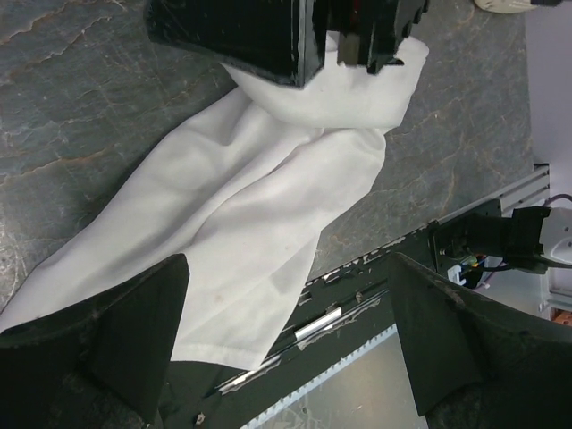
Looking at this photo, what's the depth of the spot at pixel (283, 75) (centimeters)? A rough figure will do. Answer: Approximately 11 centimeters.
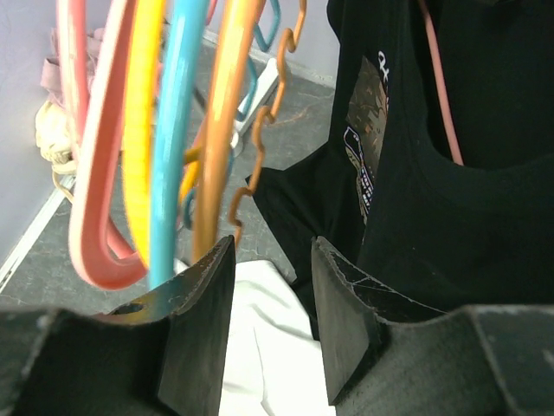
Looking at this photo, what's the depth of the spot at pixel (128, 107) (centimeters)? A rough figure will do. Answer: Approximately 12 centimeters.
